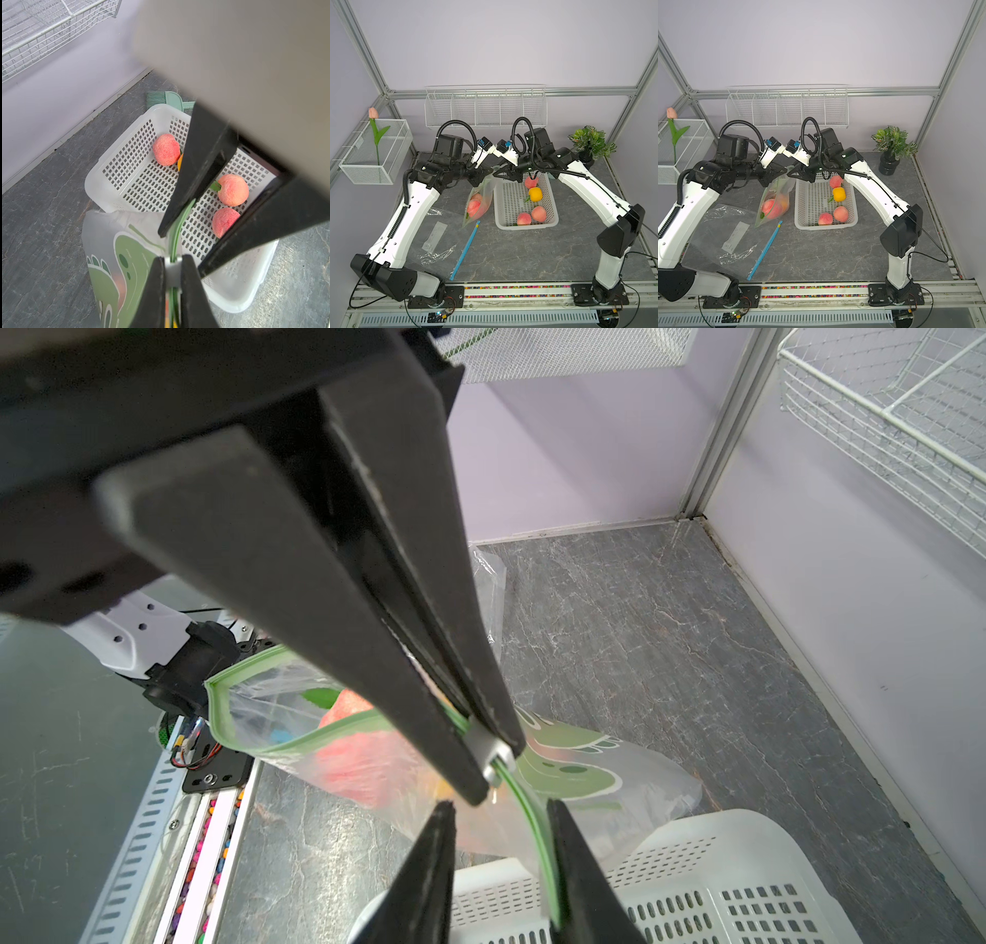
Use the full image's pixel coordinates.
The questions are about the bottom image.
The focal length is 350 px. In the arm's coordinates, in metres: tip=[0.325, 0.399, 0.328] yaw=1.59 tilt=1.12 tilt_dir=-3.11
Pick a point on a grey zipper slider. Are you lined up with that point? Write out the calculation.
Grey zipper slider: pixel (489, 750)
Where the gripper would land if it went straight down: (505, 879)
Offset right in the picture ≈ -0.002 m
Offset up in the picture ≈ 0.012 m
Picture right, in the arm's axes = (cos(yaw), sin(yaw)) = (cos(1.59), sin(1.59)) = (-0.019, 1.000)
Picture up, in the arm's axes = (-sin(yaw), cos(yaw)) = (-1.000, -0.019)
Move = offset right * picture right + offset up * picture up = -0.002 * (-0.019, 1.000) + 0.012 * (-1.000, -0.019) = (-0.012, -0.002) m
Goal = tip + move = (0.325, 0.399) + (-0.012, -0.002) = (0.313, 0.397) m
Length of the move = sqrt((-0.012)^2 + (-0.002)^2) = 0.012 m
Lined up (within 0.02 m)? 0.012 < 0.02, so yes
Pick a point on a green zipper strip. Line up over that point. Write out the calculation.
Green zipper strip: pixel (538, 839)
Where the gripper would land if it went straight down: (505, 879)
Offset right in the picture ≈ 0.010 m
Offset up in the picture ≈ -0.005 m, after correcting for the viewing angle (in raw pixels, the point is above the landing spot)
Picture right, in the arm's axes = (cos(yaw), sin(yaw)) = (cos(1.59), sin(1.59)) = (-0.019, 1.000)
Picture up, in the arm's axes = (-sin(yaw), cos(yaw)) = (-1.000, -0.019)
Move = offset right * picture right + offset up * picture up = 0.010 * (-0.019, 1.000) + (-0.005) * (-1.000, -0.019) = (0.005, 0.010) m
Goal = tip + move = (0.325, 0.399) + (0.005, 0.010) = (0.330, 0.409) m
Length of the move = sqrt(0.005^2 + 0.010^2) = 0.011 m
Lined up before the move (within 0.02 m)? 0.011 < 0.02, so yes
